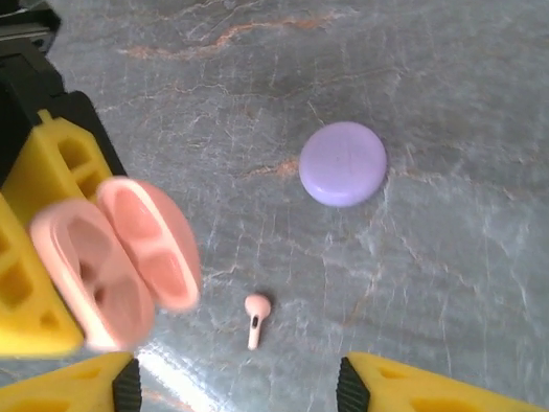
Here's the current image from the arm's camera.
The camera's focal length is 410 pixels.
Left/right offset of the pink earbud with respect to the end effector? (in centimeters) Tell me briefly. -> Should be 1.2 cm to the right.
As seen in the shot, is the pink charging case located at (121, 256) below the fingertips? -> No.
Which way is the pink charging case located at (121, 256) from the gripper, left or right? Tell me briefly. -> Pretty sure it's left.
